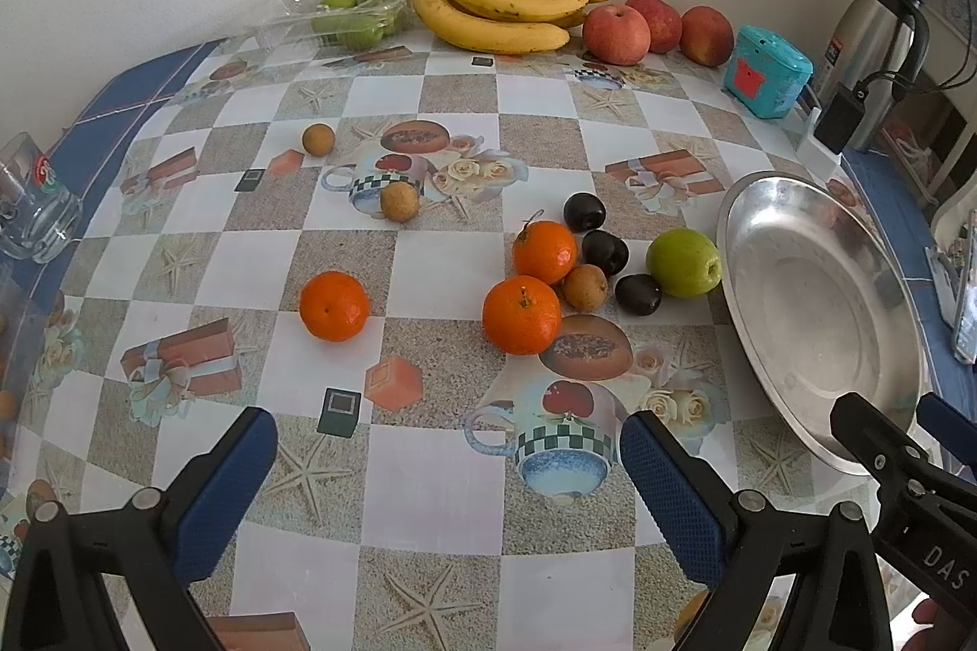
If the camera pans steadily, which direction, right or left, keeps the green apple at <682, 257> in view the longest? Answer in JSON.
=> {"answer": "right"}
From the viewpoint of someone looking back toward the camera, is the green apple right of the orange at <335, 305>? Answer in JSON.
=> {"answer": "no"}
If the dark fruit at <638, 293> gets towed away from the middle of the image, which side goes last, left or right? Answer in JSON.
=> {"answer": "left"}
